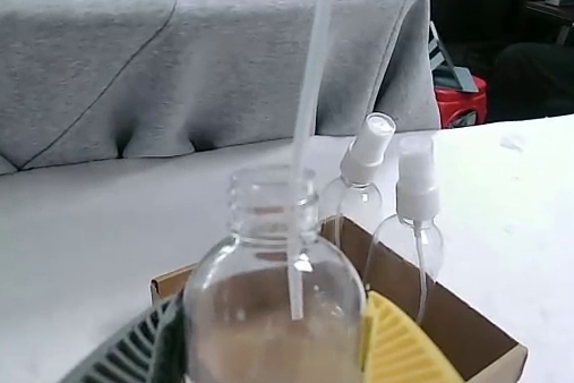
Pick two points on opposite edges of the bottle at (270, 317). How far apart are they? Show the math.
Real size ≈ 4.0 cm
Endpoints: (186, 317), (360, 317)
Size in the image = 360 - 186 = 174 px
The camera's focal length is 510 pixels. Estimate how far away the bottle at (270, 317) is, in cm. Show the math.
Depth = focal length · real size / size in the image = 510 · 4.0 / 174 = 11.7 cm
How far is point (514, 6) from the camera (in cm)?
162.7
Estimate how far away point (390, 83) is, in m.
0.532
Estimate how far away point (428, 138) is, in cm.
58.5
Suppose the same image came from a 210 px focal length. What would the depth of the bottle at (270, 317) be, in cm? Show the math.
Depth = focal length · real size / size in the image = 210 · 4.0 / 174 = 4.8 cm
